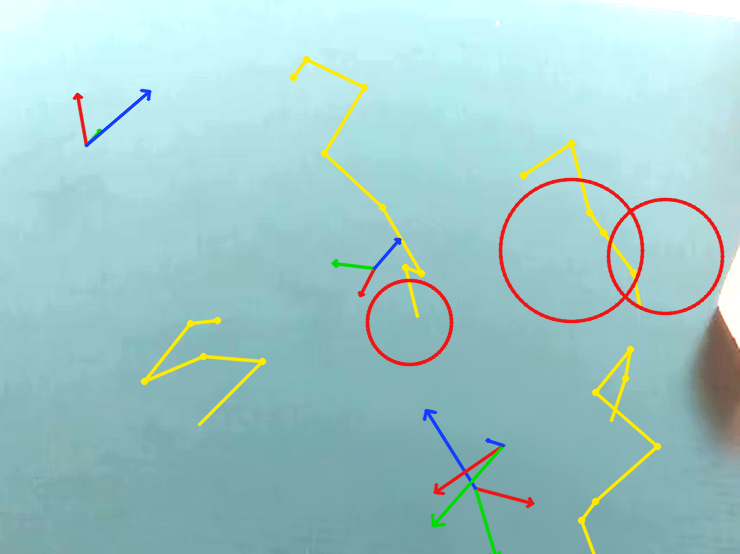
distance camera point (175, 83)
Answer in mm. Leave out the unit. 452
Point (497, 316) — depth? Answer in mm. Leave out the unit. 345
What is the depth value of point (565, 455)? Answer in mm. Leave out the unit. 296
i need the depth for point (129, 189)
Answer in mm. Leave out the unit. 385
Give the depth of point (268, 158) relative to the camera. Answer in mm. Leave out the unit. 411
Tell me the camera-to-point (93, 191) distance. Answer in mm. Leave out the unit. 382
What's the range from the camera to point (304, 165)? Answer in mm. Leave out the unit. 410
